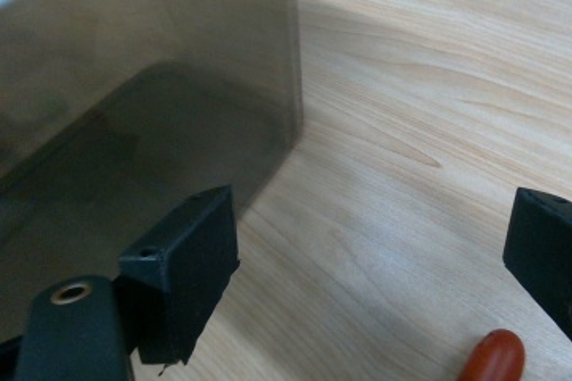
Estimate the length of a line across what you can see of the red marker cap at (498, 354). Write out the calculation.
True size ~ 1.7 cm
Edges: (471, 354), (525, 354)
Size in pixels = 525 - 471 = 54 px
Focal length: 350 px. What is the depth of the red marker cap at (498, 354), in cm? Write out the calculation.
Distance = focal length * true size / size in pixels = 350 * 1.7 / 54 = 11.0 cm
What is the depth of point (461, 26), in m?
0.23
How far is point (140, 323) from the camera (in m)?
0.06
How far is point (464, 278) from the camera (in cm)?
14.2
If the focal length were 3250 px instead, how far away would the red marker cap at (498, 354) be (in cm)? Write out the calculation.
Distance = focal length * true size / size in pixels = 3250 * 1.7 / 54 = 102.3 cm
